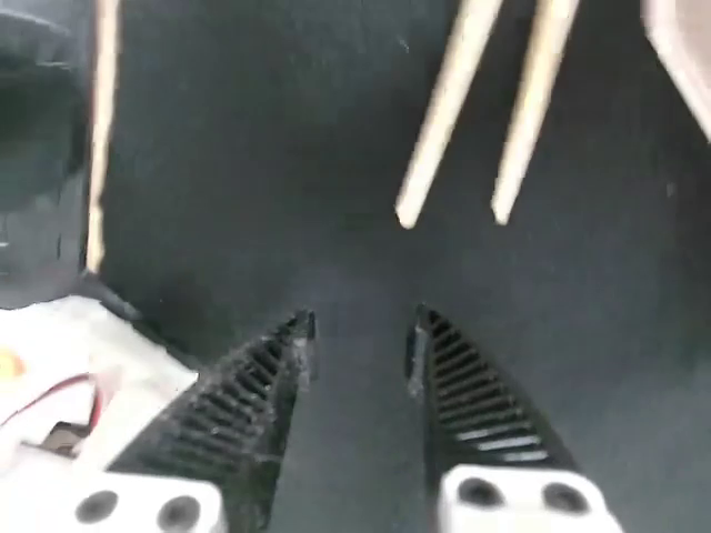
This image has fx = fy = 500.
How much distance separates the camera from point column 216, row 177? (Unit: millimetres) Point column 216, row 177 has a depth from the camera of 164 millimetres.
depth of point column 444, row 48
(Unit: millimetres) The distance from the camera to point column 444, row 48 is 154 millimetres.
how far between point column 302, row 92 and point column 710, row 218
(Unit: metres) Between point column 302, row 92 and point column 710, row 218, the distance is 0.152 metres.
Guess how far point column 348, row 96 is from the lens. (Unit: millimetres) The distance from the camera to point column 348, row 96 is 157 millimetres.
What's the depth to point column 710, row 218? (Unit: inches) The camera is separated from point column 710, row 218 by 7.2 inches.
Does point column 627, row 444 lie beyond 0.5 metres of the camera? No.
